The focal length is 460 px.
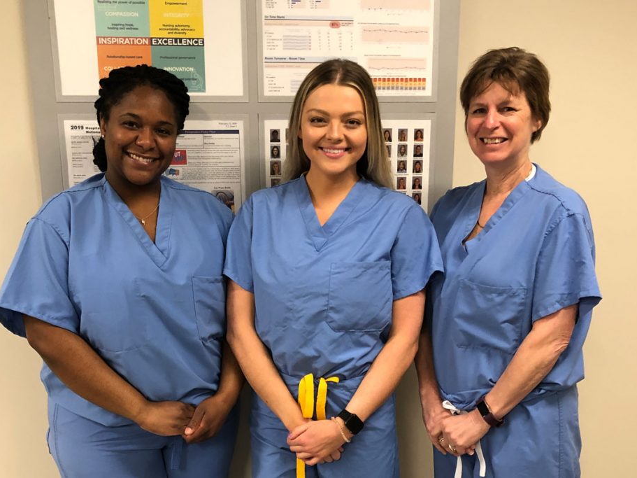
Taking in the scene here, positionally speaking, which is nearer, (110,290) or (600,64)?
(110,290)

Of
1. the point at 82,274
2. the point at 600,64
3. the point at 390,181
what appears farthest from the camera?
the point at 600,64

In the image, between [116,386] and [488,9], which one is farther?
[488,9]

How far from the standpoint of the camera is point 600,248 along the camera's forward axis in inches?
64.9

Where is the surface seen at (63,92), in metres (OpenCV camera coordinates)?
(-0.77, -0.44, 1.38)

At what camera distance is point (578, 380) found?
3.76 feet

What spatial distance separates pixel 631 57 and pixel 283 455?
1665mm

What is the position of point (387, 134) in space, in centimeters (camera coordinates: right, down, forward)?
(22, -33, 148)

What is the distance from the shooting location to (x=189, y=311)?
1.16 metres

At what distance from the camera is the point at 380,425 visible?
3.88 feet

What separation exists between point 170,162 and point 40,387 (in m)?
0.96

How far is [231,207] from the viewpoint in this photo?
1489 millimetres

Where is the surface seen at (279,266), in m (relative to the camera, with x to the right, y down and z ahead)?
(-0.10, 0.07, 1.14)

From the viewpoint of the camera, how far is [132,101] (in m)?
1.13

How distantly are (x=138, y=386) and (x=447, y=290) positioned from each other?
31.8 inches

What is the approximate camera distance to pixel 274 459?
3.95ft

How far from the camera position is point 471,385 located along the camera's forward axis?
3.81ft

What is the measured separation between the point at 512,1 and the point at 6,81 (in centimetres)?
162

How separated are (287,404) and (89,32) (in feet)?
3.96

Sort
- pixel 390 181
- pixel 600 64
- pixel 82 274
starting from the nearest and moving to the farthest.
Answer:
pixel 82 274 < pixel 390 181 < pixel 600 64

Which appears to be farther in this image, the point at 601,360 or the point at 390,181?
the point at 601,360

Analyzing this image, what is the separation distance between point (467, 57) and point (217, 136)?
0.86 m

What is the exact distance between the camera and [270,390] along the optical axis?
114 cm
